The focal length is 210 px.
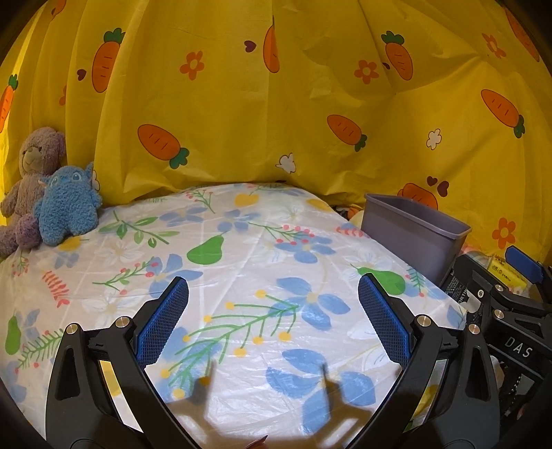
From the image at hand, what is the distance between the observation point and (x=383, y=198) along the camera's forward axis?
46.4 centimetres

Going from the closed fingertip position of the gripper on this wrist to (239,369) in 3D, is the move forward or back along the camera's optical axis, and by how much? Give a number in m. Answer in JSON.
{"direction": "forward", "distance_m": 0.032}

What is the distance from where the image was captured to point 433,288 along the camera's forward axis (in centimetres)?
25.9

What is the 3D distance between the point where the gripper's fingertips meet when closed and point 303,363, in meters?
0.120

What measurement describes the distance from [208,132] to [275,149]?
17.5 cm

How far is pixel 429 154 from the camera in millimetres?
484

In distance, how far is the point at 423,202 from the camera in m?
0.559

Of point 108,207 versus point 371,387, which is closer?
point 371,387

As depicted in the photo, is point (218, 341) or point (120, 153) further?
point (120, 153)

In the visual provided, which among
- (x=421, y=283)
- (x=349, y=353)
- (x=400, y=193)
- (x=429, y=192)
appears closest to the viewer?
(x=349, y=353)

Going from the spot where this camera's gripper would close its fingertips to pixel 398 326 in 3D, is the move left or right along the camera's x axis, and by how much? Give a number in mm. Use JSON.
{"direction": "right", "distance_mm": 49}

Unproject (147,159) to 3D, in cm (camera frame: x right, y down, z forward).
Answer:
(-33.5, -16.2, 47.0)

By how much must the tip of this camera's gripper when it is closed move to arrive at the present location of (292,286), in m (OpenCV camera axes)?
(0.027, 0.055, 0.146)

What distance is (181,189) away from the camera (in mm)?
549

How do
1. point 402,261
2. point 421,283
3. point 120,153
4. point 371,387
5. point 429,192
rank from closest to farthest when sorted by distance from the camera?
point 371,387, point 421,283, point 402,261, point 120,153, point 429,192

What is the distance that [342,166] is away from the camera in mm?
667

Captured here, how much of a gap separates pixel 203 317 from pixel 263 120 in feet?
1.393

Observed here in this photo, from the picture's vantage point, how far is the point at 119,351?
0.048 meters

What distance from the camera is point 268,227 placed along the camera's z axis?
0.415m

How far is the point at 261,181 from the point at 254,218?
176 mm

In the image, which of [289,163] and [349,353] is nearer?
[349,353]

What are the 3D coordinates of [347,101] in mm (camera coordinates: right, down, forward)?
(236, -374, 560)

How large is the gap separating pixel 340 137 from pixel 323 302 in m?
0.544

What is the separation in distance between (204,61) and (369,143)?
22.72 inches

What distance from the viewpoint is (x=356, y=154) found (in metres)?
0.656

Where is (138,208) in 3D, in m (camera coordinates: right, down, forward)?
(-0.330, -0.028, 0.439)

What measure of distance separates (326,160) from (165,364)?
0.653 metres
